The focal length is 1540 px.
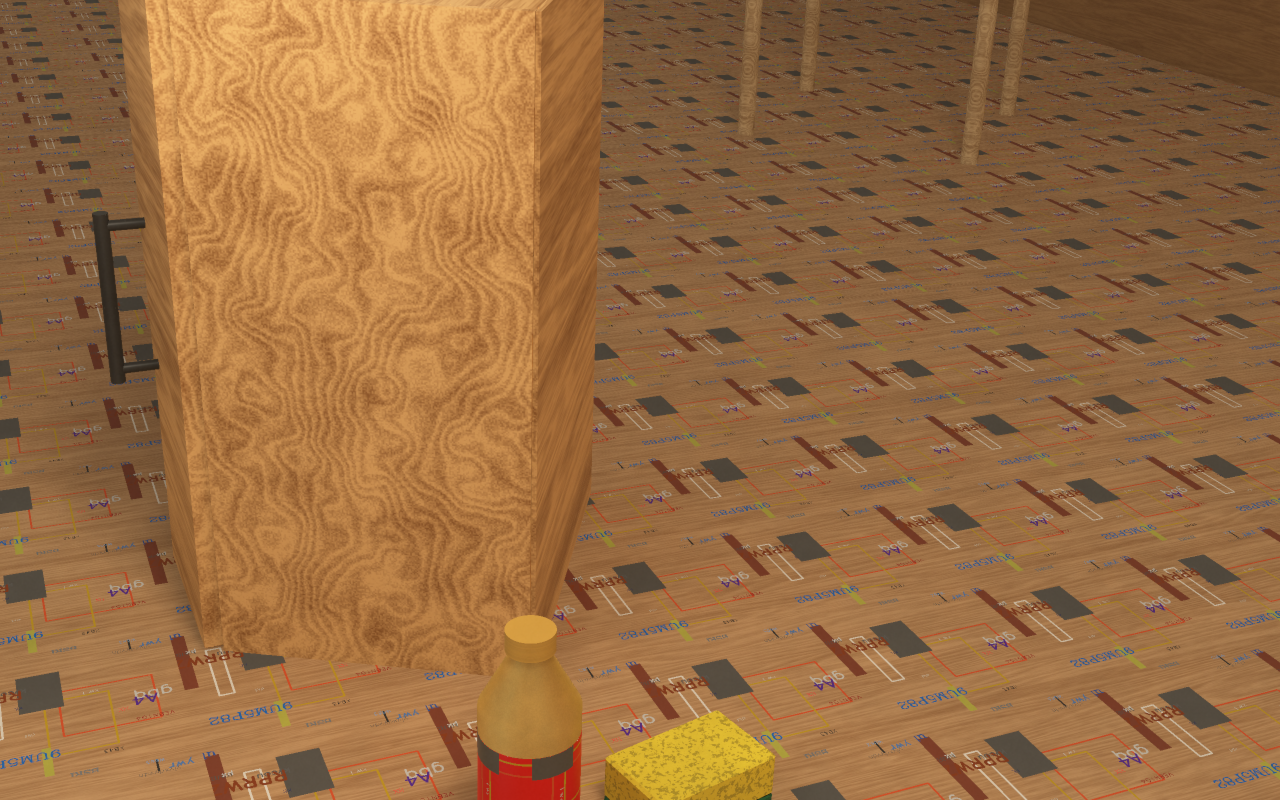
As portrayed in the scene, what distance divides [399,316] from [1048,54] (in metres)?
2.649

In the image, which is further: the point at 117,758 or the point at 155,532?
the point at 155,532

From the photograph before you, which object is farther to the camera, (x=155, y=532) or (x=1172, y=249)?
(x=1172, y=249)

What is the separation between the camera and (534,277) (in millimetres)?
1001

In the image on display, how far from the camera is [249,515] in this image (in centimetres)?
109.4

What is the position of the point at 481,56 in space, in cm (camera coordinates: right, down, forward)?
(-9.7, -21.0, 94.3)

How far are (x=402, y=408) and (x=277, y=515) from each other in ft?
0.427

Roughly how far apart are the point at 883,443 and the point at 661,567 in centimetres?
33.7

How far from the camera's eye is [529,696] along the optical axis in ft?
2.869

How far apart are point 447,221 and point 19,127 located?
1.760 meters

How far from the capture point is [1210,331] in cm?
183.2

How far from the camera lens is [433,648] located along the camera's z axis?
1123 millimetres

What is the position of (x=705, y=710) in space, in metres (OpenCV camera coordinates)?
(0.047, 0.221, 1.098)

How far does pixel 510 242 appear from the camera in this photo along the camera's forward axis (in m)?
0.990

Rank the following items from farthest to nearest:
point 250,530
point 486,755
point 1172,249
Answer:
point 1172,249
point 250,530
point 486,755

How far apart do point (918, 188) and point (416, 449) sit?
145.8 centimetres

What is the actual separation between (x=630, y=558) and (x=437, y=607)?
0.752ft

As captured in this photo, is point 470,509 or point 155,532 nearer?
point 470,509

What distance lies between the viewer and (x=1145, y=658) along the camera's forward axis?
118.0 centimetres

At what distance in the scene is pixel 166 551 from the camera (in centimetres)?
127.3

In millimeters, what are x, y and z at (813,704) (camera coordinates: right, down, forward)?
(125, 219, 1109)

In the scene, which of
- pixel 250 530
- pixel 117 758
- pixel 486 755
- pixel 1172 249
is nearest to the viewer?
pixel 486 755

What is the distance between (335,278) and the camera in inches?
39.90
